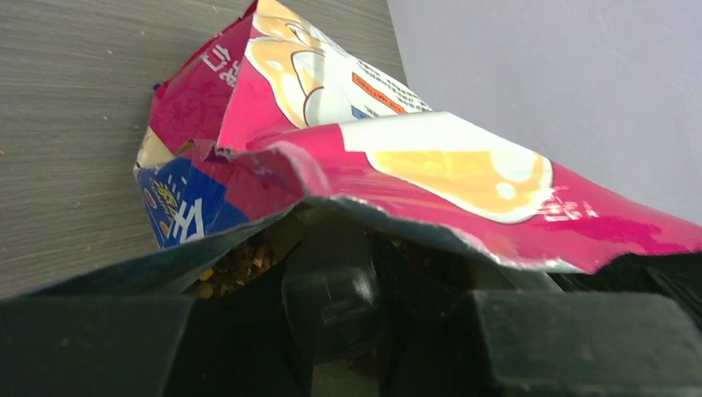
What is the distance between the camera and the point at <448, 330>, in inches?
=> about 1.6 inches
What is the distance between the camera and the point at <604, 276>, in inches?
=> about 4.6 inches
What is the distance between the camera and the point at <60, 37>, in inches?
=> about 10.6 inches
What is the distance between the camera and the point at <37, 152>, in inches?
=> about 9.7 inches
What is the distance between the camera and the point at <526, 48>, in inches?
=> about 20.1 inches
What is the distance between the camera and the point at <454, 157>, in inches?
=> about 4.0 inches
